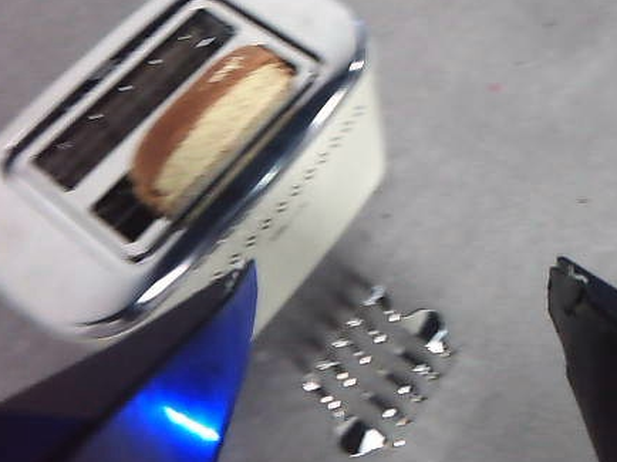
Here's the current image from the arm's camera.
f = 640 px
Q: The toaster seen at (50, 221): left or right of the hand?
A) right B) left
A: B
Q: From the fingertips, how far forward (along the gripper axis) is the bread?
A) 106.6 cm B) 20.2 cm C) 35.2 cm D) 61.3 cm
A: B
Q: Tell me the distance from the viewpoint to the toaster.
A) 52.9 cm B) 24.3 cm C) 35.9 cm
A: C
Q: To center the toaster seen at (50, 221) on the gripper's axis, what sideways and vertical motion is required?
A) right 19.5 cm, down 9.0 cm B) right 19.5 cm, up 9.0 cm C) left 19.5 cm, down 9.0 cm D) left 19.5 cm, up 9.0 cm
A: C
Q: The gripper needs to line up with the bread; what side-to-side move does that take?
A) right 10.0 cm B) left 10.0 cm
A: B
